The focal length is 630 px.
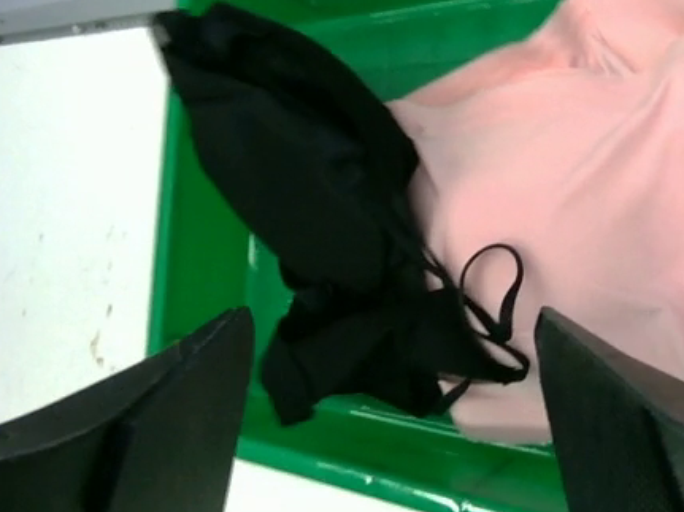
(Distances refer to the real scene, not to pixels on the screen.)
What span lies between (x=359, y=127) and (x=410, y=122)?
55mm

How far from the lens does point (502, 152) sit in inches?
10.02

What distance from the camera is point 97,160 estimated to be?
477 millimetres

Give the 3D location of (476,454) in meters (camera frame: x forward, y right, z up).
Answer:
(0.280, 0.061, -0.089)

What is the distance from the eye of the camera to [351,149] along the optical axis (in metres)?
0.242

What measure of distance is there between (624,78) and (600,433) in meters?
0.185

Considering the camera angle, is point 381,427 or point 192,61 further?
point 381,427

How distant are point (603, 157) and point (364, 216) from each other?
9.7 cm

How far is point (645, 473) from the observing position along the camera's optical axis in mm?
83

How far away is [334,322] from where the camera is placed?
0.935ft

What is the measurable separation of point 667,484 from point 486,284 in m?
0.171

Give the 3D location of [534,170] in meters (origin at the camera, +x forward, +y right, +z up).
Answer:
(0.246, 0.078, 0.035)

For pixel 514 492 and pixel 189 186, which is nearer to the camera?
pixel 514 492

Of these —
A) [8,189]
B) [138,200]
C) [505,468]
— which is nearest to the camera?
[505,468]

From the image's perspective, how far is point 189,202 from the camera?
1.131 feet

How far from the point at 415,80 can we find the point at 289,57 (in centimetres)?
10.9

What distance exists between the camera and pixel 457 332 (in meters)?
0.255

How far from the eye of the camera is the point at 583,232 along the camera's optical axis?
23.3cm

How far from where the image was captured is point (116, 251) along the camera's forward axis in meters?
0.457

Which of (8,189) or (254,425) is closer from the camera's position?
(254,425)

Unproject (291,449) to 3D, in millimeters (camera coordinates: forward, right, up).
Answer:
(292, -23, -88)

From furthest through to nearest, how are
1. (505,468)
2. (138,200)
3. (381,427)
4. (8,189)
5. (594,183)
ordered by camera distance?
(8,189), (138,200), (381,427), (505,468), (594,183)

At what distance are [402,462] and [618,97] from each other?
179 millimetres
